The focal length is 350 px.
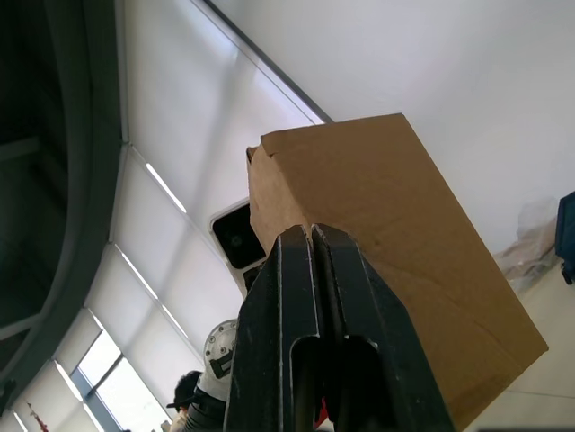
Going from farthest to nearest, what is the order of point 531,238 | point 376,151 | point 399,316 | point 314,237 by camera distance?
1. point 531,238
2. point 376,151
3. point 314,237
4. point 399,316

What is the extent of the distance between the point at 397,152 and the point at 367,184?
2.2 cm

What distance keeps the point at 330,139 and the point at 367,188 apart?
2.2cm

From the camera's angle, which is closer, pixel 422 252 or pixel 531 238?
pixel 422 252

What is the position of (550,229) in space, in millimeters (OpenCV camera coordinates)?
(454, 25, 604)

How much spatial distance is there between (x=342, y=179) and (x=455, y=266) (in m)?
0.047

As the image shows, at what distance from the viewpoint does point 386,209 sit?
120mm

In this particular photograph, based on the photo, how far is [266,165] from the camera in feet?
0.404

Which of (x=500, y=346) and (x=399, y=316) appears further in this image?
(x=500, y=346)

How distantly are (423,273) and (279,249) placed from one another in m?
0.055

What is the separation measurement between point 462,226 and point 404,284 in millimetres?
37

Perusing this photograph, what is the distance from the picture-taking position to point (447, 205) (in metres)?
0.129

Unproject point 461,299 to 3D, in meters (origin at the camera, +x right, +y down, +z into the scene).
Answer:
(0.053, 0.026, 0.108)

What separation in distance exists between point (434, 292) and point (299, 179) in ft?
0.179

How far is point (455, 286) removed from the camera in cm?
11.0

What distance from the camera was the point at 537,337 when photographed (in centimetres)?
11.0

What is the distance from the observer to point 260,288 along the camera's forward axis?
71 mm

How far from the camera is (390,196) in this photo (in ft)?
0.404

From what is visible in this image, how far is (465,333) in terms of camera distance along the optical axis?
102 millimetres

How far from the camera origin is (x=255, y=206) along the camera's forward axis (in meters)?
0.151

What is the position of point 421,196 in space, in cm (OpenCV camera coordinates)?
(4.8, -0.6, 12.8)

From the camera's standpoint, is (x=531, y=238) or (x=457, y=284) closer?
(x=457, y=284)

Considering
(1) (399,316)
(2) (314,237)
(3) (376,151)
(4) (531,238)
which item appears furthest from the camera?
(4) (531,238)
